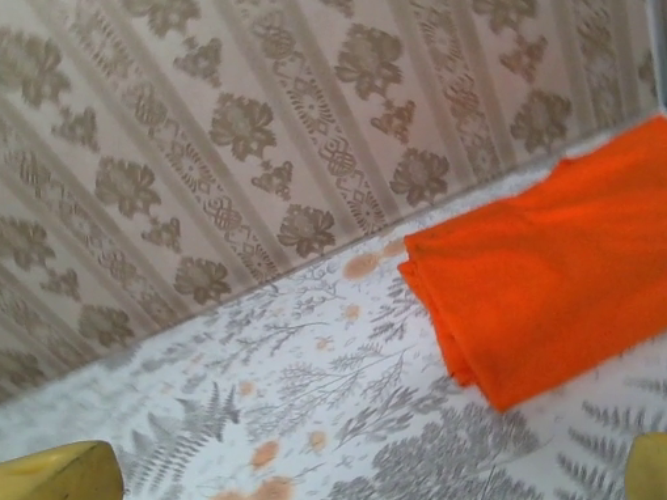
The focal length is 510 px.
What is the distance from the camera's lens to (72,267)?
0.599 metres

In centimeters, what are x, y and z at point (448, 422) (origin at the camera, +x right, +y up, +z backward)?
(7.7, -11.6, -33.5)

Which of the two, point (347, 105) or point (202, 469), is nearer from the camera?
point (202, 469)

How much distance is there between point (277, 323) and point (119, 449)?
184 mm

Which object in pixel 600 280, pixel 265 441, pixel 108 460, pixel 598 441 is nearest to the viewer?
pixel 108 460

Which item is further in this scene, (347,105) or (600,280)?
(347,105)

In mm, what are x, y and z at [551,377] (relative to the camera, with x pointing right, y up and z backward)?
(135, -79, -306)

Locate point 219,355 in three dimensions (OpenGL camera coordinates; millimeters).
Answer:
(-114, -106, -519)

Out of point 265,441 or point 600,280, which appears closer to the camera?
point 600,280

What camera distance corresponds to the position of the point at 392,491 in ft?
1.036

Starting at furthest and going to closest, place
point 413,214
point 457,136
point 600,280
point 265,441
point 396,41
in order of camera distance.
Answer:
1. point 413,214
2. point 457,136
3. point 396,41
4. point 265,441
5. point 600,280

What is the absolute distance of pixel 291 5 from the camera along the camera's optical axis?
0.468m

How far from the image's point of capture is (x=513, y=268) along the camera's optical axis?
0.387 meters

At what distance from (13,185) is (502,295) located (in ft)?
1.622

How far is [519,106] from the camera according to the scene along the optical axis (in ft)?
1.729

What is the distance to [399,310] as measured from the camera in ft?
1.462

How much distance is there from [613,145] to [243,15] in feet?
1.153

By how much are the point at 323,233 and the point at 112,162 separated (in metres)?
0.231

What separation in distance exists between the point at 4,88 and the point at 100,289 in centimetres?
23.4

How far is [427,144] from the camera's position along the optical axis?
0.544 m

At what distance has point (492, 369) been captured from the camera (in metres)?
0.325

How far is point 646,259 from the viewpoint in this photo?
334mm

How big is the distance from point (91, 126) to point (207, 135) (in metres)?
0.111
